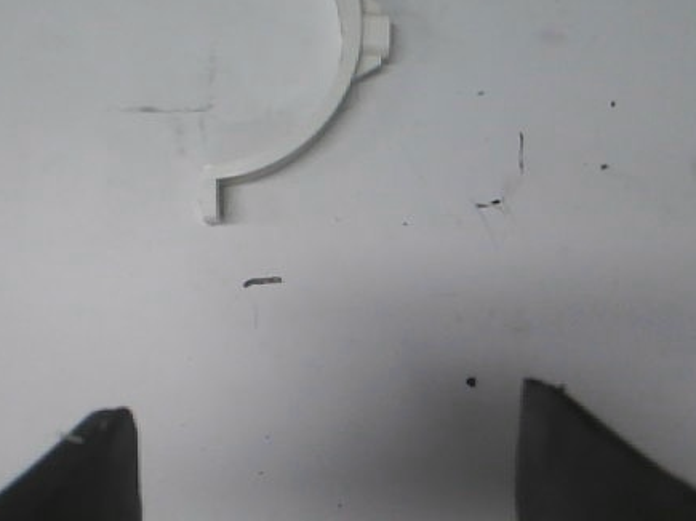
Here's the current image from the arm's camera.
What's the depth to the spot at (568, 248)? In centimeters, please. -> ~33.1 centimetres.
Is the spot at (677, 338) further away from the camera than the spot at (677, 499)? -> Yes.
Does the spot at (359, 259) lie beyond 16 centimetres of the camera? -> Yes.
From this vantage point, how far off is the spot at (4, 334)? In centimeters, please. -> ~30.6 centimetres.
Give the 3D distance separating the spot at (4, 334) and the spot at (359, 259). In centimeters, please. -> ~14.3 centimetres.
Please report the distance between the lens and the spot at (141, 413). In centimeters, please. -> ~31.0 centimetres.
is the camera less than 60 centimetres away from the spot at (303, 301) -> Yes.
